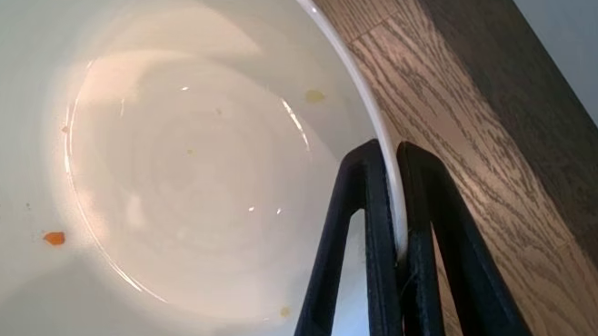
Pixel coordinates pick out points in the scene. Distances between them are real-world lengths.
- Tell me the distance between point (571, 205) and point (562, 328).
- 13 cm
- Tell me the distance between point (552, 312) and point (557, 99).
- 23 cm
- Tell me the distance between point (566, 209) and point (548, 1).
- 25 cm
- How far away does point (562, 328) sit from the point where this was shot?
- 61 cm
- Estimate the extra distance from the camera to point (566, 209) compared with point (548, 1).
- 15 cm
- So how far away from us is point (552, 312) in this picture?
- 61 cm
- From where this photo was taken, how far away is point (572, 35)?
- 46 cm
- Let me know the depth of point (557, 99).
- 62 cm
